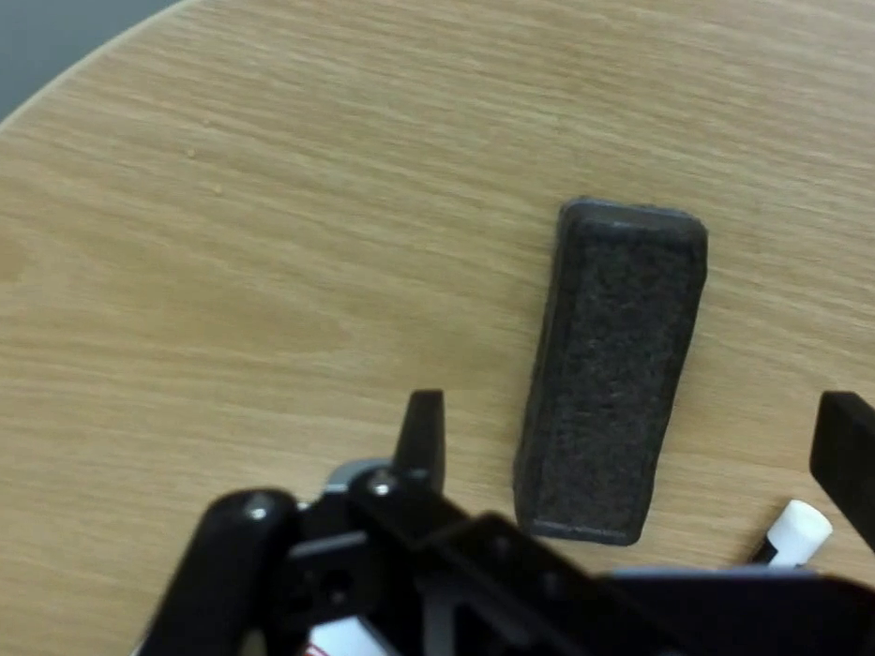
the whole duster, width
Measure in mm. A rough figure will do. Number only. 52
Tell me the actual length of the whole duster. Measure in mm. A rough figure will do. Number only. 129
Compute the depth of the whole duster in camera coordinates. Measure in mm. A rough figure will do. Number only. 246
